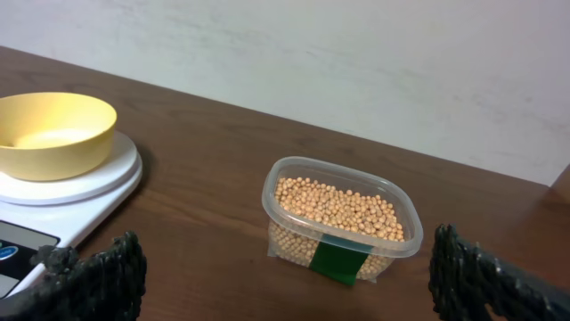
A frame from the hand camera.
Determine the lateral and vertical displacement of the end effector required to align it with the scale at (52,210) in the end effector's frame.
Left: 21.8 cm, then down: 8.5 cm.
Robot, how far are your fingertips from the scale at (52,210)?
~27.8 cm.
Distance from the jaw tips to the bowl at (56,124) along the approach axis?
~23.9 cm.
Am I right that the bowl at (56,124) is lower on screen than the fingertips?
No.
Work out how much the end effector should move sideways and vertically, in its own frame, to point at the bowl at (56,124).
Left: 25.9 cm, then down: 2.8 cm.
